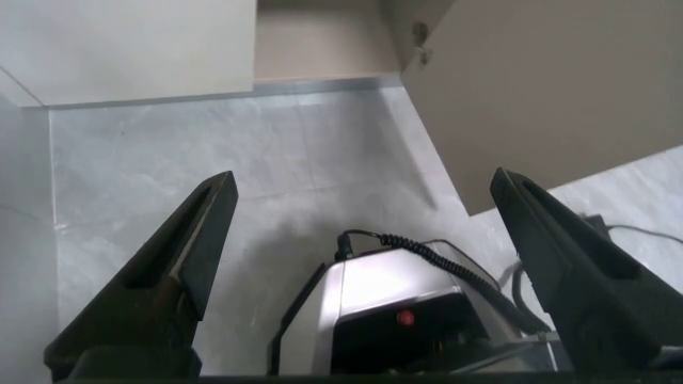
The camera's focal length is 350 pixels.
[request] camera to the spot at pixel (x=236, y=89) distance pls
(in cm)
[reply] 77.4
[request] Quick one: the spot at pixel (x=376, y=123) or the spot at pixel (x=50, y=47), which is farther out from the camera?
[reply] spot at pixel (x=376, y=123)
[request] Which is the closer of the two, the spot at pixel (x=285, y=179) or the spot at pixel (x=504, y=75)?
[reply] spot at pixel (x=504, y=75)
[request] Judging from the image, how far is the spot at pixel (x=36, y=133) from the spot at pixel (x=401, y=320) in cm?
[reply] 80.4
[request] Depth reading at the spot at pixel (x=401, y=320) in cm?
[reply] 61.4
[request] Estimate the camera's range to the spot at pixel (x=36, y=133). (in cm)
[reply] 70.4
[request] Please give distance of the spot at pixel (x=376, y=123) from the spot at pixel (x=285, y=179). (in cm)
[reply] 31.2
